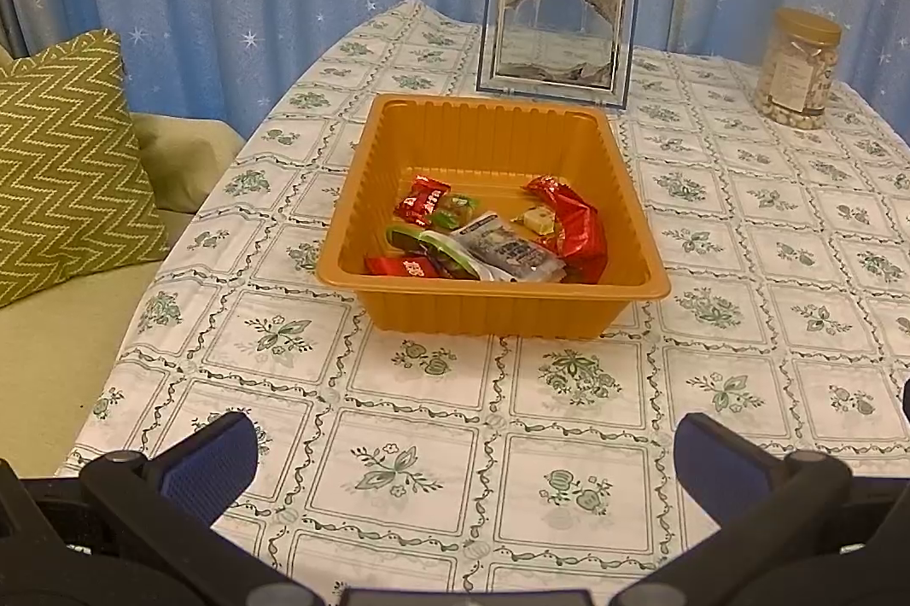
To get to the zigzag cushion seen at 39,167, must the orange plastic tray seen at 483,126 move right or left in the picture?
left
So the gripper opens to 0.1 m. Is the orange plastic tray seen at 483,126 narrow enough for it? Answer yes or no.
no
